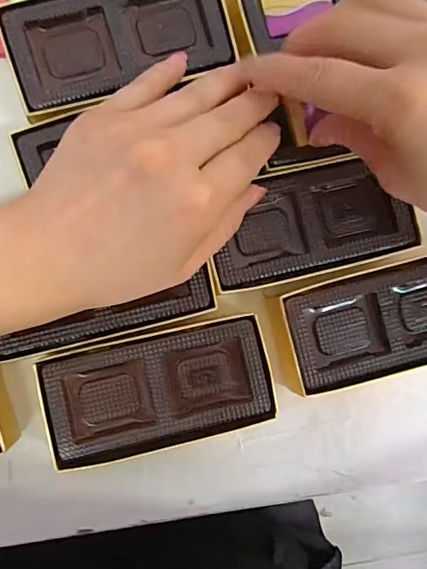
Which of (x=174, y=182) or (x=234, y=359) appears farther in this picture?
(x=234, y=359)

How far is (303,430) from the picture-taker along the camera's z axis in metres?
0.286

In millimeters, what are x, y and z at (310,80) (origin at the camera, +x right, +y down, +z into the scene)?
(41, -87, 207)

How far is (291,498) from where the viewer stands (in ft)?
0.926

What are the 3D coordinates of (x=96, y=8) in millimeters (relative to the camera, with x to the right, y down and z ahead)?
(-60, -141, 245)

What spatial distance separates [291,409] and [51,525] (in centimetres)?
14.8

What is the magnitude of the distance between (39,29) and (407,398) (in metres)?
0.287

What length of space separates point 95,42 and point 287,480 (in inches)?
10.34

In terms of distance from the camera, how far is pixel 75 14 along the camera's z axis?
0.799ft

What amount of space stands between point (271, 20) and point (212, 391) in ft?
0.654

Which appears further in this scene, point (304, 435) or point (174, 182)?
point (304, 435)

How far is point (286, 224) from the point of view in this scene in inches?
10.40

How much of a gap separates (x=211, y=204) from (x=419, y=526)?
1.057 meters

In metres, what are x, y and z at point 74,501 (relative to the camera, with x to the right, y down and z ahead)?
(-0.077, 0.119, 0.264)

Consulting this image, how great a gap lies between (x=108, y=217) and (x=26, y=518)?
0.179m

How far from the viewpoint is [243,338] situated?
0.253 meters

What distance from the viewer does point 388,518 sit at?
0.970 m

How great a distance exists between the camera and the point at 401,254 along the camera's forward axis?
0.867 ft

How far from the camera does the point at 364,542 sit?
0.961m

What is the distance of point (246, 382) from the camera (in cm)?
25.3

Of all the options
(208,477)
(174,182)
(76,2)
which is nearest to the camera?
(174,182)

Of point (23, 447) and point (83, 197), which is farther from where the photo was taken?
point (23, 447)

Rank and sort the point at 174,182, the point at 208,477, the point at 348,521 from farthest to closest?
1. the point at 348,521
2. the point at 208,477
3. the point at 174,182
